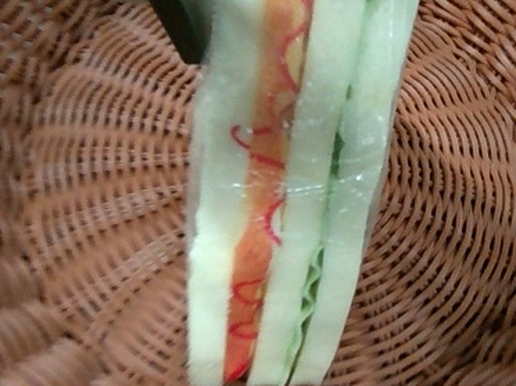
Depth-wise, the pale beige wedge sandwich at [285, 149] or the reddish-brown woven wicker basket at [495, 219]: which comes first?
pale beige wedge sandwich

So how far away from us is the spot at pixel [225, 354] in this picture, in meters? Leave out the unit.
0.176

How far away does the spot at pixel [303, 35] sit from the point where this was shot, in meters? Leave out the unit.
0.139

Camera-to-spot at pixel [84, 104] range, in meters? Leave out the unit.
0.239

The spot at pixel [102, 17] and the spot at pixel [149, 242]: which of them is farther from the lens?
spot at pixel [102, 17]

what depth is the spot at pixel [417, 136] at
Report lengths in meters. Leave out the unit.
0.240

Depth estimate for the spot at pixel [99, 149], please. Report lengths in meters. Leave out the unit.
0.229

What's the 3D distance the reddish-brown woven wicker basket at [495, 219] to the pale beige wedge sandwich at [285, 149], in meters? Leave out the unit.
0.126

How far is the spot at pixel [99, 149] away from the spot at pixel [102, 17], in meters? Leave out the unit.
0.071

